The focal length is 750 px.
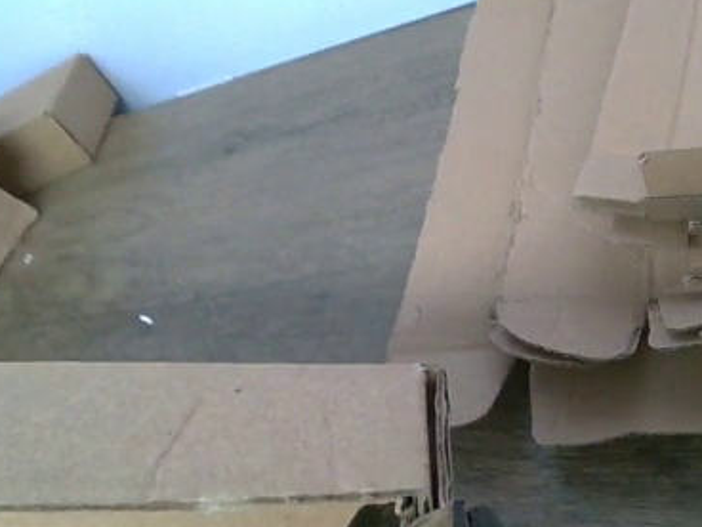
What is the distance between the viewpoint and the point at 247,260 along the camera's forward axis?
425 millimetres

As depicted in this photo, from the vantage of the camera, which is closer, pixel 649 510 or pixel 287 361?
pixel 649 510

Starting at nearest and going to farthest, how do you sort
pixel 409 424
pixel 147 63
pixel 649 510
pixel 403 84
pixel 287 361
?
pixel 409 424 → pixel 649 510 → pixel 287 361 → pixel 403 84 → pixel 147 63

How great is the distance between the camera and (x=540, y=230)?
1.006 ft

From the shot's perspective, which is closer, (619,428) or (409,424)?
(409,424)

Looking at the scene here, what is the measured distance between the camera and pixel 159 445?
0.265 feet

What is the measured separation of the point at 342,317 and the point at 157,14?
1.216 ft

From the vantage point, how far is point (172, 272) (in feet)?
1.50

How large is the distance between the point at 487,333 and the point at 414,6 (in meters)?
0.32

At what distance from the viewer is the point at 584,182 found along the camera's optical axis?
27.0 centimetres

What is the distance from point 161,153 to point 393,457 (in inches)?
20.88

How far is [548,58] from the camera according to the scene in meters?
0.38

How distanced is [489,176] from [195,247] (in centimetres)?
19.3

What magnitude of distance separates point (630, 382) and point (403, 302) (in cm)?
11.8

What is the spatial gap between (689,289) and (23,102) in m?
0.57

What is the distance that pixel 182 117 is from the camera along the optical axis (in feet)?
1.98

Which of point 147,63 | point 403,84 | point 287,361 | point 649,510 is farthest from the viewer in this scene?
point 147,63

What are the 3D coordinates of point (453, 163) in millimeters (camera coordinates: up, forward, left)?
(51, 382, -53)

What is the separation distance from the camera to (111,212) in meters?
0.55

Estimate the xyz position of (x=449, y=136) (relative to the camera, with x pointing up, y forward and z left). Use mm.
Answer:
(68, 399, -53)

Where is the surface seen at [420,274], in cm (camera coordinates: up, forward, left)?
(-0.5, 33.9, -3.2)

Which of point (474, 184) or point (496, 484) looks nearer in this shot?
point (496, 484)

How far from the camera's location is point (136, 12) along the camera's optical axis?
24.17 inches
